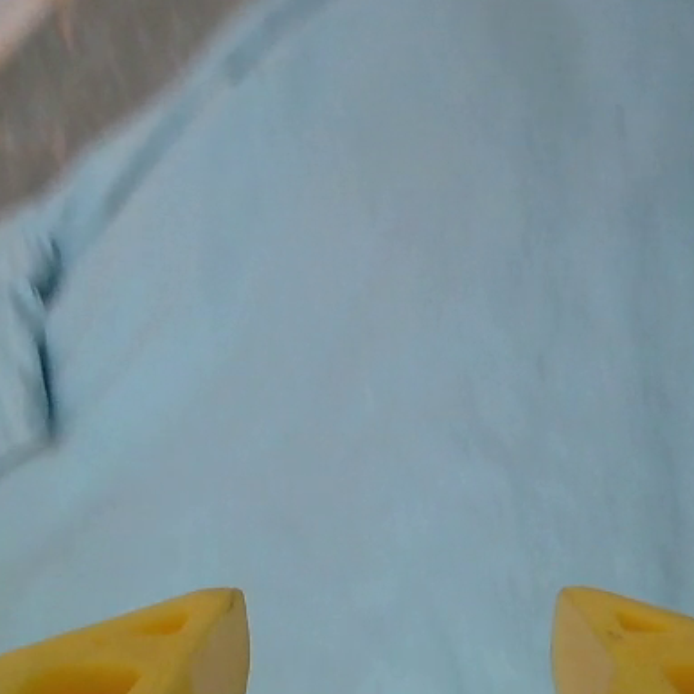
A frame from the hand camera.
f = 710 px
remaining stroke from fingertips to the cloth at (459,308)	19.8 cm.
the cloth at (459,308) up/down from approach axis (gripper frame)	3.6 cm down.
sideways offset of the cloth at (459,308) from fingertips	2.5 cm to the right.
